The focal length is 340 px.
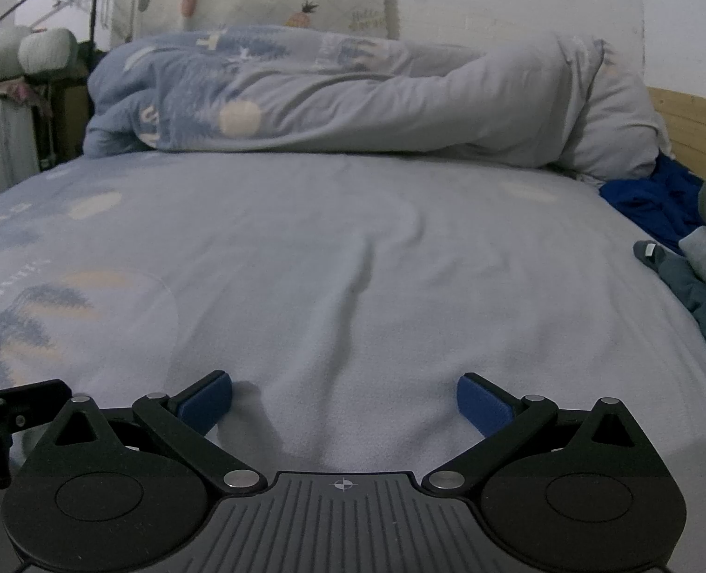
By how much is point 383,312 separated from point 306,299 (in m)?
0.046

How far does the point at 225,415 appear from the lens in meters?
0.135

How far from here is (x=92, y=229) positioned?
0.293m

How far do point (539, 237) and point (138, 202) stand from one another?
0.449 metres

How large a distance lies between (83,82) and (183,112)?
89.7 centimetres

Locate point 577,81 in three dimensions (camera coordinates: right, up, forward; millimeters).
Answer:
(471, 431, 534)

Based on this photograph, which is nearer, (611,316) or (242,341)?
(242,341)

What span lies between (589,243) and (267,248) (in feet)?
1.104

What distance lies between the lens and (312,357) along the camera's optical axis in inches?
6.56

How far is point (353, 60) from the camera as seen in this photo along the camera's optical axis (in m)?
0.683

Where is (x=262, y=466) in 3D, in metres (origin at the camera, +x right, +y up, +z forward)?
(-0.034, -0.067, 0.117)

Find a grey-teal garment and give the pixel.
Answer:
(693, 288)

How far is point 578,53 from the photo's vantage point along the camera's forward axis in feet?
1.685

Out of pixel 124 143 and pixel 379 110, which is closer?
pixel 379 110

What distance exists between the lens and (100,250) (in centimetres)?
25.4

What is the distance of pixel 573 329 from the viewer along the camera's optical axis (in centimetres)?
19.8

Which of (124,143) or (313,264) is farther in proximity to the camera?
(124,143)

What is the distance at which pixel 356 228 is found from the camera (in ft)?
0.983
